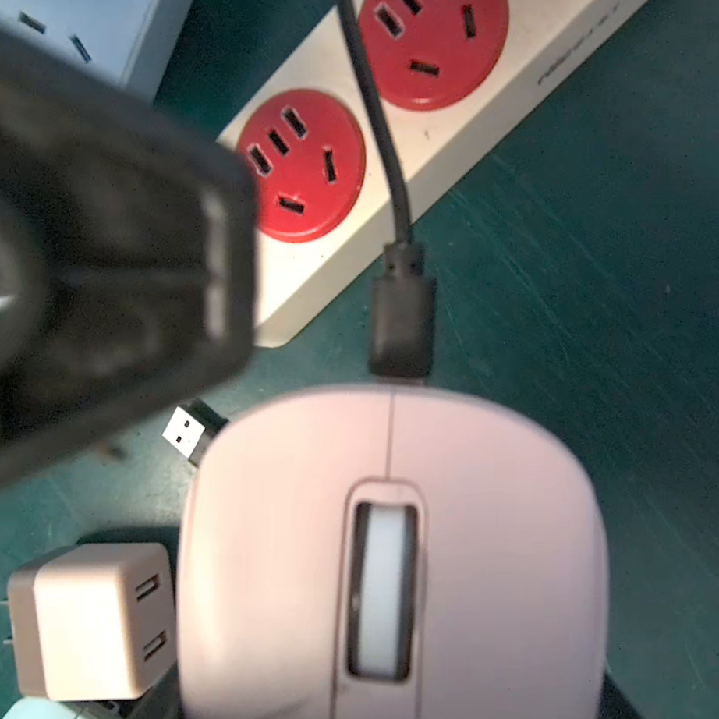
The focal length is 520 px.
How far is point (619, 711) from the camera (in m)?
0.079
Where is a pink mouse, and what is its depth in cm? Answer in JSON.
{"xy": [391, 579], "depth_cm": 6.6}
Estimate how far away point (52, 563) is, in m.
0.172
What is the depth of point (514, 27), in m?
0.123
